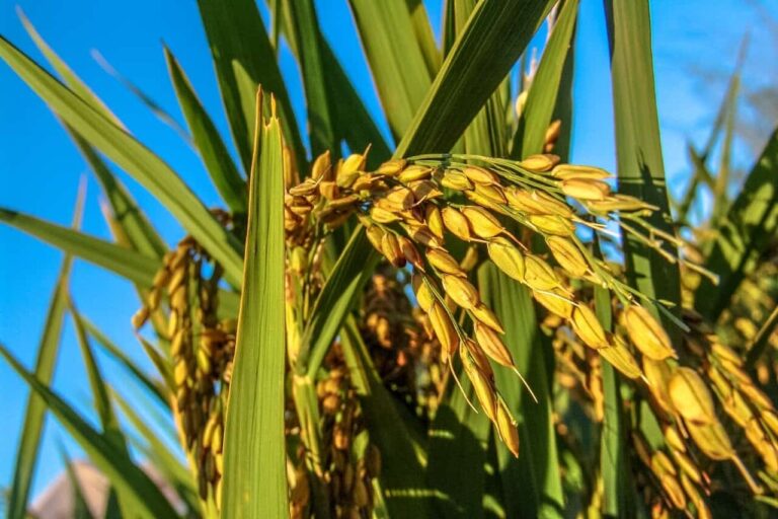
How much jaw opening does the green rice leaf @ (96,164) require? Use inches. -> 0.5 inches
Can you see whether the long narrow leaf blade @ (260,352) or the green rice leaf @ (96,164) is farther from the camera? -> the green rice leaf
Quick one: depth of the yellow grain husk @ (647,334)? Use inches. -> 5.5 inches
Not the pixel distance, the real one: how far is the green rice leaf @ (96,164) from the yellow grain husk @ (647,334)? Use inches. -> 6.3 inches
how far between the curved leaf blade @ (209,140) and the long narrow leaf blade @ (260,352)
Use inches. -> 3.2 inches
